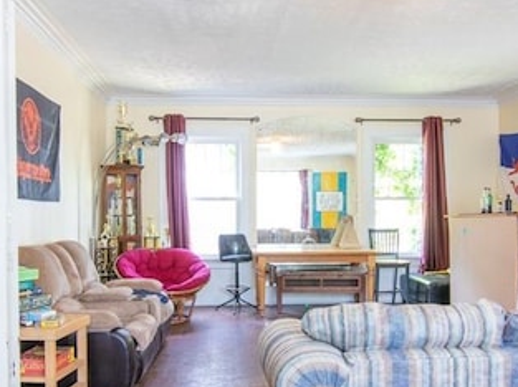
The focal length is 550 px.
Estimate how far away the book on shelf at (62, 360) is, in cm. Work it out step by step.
Edges: (20, 359), (75, 359)
Physical span ≈ 30.0 cm
Apparent span = 75 − 20 = 55 px
Depth = focal length × physical span ÷ apparent span = 550 × 30.0 ÷ 55 = 300.0 cm
